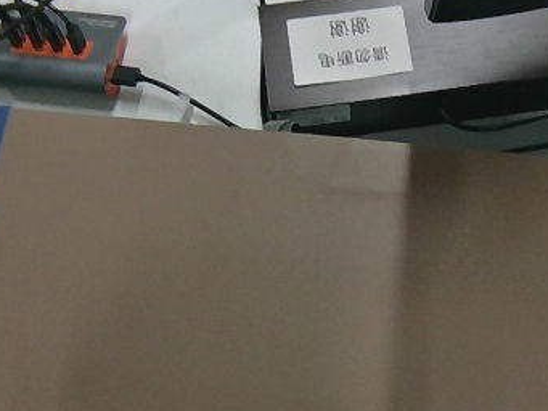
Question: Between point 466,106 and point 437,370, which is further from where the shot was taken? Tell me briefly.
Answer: Comparing point 466,106 and point 437,370, the more distant object is point 466,106.

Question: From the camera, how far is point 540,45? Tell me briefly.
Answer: The distance between the lens and point 540,45 is 48.6 centimetres.

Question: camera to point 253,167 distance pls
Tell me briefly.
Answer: The camera is separated from point 253,167 by 45.1 centimetres.

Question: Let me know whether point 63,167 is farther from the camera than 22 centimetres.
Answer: yes

